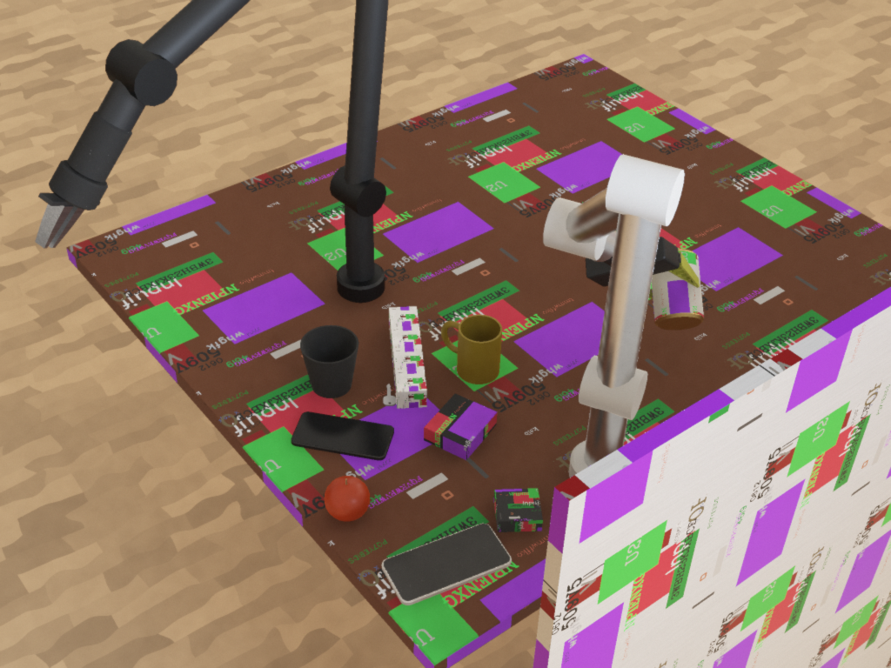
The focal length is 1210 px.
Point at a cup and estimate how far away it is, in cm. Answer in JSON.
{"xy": [330, 350], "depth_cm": 186.3}
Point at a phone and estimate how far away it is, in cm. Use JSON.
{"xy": [445, 564], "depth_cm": 159.6}
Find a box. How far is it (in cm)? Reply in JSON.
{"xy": [460, 426], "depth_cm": 176.2}
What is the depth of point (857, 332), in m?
1.25
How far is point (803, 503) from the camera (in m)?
1.42
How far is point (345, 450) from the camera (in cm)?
174.9
